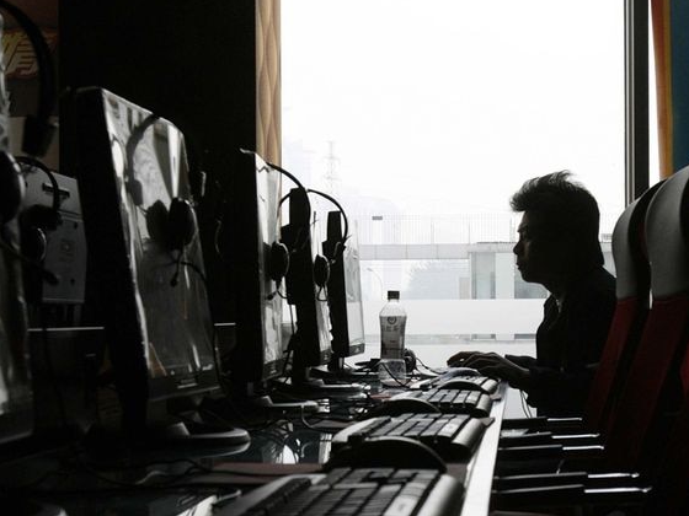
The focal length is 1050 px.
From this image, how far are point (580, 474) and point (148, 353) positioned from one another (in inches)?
30.7

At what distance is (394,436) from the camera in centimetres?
128

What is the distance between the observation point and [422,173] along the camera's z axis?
180 inches

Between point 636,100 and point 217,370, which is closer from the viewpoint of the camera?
point 217,370

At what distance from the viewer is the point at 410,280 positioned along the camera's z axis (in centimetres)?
459

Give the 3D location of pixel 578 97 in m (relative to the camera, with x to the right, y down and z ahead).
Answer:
(0.99, -0.68, 4.46)

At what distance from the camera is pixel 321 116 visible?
456cm

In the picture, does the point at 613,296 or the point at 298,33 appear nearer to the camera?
the point at 613,296

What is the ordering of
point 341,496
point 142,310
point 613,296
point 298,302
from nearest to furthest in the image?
point 341,496
point 142,310
point 298,302
point 613,296

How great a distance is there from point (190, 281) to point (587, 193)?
216cm

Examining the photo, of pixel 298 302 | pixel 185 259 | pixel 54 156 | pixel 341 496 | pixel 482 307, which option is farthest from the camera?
pixel 482 307

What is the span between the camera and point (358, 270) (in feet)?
12.6

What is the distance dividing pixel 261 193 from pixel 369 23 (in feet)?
8.82

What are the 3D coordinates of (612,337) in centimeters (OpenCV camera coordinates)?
(68, 20, 267)

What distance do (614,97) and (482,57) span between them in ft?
1.90

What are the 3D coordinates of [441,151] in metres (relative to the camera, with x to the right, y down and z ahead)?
(0.42, -0.46, 4.55)

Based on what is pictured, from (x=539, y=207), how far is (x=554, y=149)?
3.37 feet

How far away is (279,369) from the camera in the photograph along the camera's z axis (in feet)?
7.10

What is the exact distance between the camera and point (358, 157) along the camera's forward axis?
180 inches

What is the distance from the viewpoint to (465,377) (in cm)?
282

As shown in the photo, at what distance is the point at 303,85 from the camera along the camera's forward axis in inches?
178

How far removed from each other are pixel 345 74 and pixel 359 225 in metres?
0.75

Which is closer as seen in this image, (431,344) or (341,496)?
(341,496)
